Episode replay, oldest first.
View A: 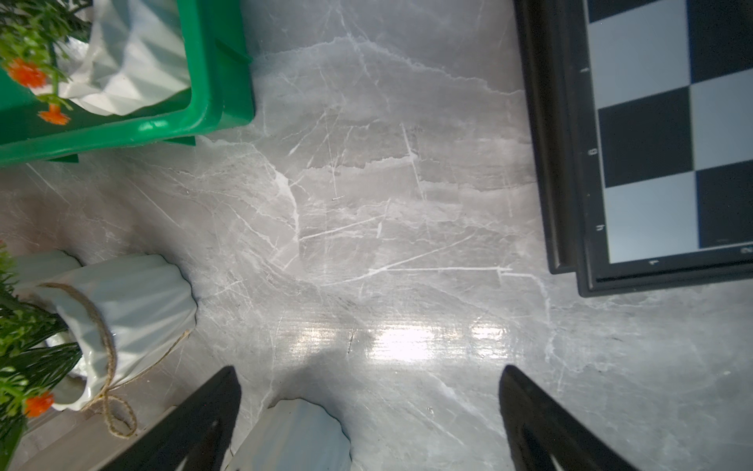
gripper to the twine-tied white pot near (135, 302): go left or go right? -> left
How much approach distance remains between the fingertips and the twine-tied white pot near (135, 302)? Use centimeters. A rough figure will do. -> ~9 cm
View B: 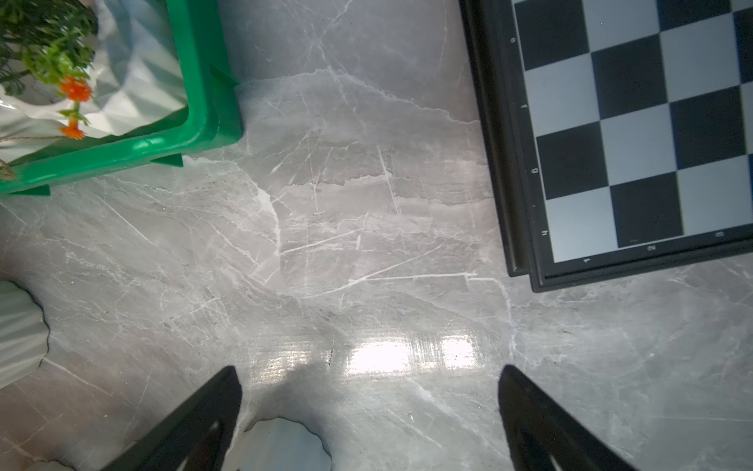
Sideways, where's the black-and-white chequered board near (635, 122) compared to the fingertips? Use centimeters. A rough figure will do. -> 15 cm right
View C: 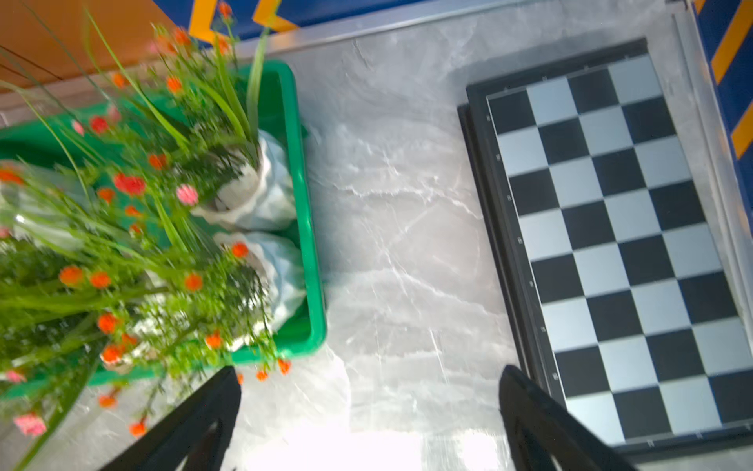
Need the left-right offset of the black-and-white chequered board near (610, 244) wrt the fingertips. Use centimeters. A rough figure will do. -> 20 cm right
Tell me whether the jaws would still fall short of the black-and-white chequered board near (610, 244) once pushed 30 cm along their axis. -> no
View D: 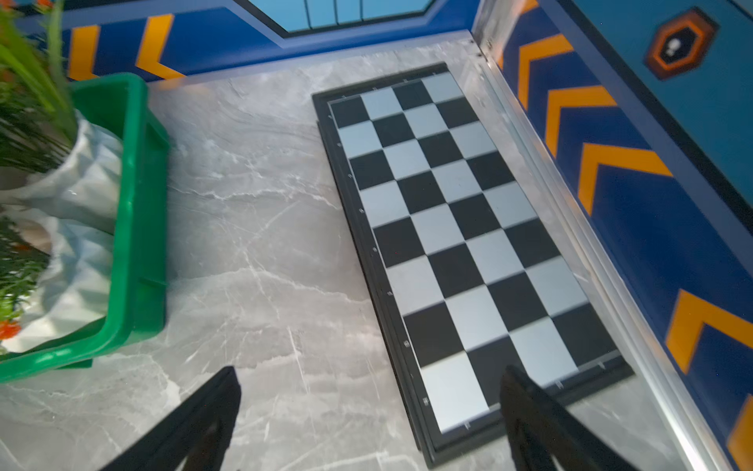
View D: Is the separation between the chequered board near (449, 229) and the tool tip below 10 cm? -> no
